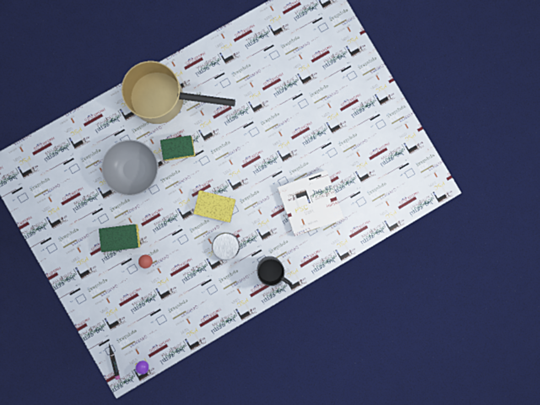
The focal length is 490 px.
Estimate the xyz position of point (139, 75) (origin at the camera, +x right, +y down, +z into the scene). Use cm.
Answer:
(-40.1, -39.0, 150.7)

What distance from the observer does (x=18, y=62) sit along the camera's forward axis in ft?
7.477

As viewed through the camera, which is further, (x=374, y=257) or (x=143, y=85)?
(x=374, y=257)

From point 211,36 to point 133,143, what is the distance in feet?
1.365

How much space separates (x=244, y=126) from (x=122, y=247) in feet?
1.723

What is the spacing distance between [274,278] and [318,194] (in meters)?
0.291

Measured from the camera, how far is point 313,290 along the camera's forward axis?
2.272 meters

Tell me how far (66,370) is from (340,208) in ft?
5.055

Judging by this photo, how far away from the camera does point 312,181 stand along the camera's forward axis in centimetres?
150.1

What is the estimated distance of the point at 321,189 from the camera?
150.0 cm

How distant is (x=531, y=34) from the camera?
2357 mm

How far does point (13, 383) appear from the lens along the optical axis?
2214 millimetres

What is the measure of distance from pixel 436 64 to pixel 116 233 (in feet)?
5.564

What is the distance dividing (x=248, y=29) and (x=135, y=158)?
53.8 centimetres

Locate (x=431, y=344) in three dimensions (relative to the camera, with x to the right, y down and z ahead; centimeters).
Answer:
(75.0, 66.0, 227.6)

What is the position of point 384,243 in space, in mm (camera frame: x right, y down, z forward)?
(534, 191, 2291)

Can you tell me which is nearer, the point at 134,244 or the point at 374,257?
the point at 134,244

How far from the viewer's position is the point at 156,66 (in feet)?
4.832

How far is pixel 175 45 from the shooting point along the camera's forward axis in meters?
2.304

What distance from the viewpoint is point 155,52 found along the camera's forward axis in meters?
2.300
